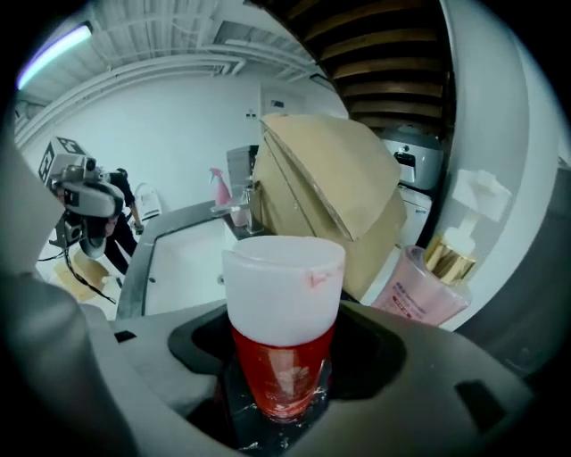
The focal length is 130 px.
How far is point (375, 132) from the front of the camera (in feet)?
5.21

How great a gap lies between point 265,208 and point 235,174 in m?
0.70

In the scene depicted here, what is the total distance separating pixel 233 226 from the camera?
0.50 m

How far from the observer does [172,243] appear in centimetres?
46.6

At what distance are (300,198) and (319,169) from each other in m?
0.07

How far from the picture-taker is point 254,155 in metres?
0.70

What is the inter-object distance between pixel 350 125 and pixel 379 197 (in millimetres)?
258

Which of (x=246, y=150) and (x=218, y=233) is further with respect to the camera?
(x=246, y=150)

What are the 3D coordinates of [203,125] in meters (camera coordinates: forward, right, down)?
(1.575, -1.305, -1.657)

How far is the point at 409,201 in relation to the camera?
535mm

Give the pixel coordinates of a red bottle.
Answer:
[283,361]

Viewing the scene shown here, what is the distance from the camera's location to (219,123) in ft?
5.57

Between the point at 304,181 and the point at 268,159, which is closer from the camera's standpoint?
the point at 304,181

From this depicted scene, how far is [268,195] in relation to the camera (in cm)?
37.0

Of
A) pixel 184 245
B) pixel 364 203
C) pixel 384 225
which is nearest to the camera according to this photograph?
pixel 364 203

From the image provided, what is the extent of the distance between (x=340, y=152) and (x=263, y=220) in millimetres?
323

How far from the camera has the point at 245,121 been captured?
190.9 cm

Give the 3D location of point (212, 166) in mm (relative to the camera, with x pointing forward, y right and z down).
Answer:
(1959, -1252, -1089)
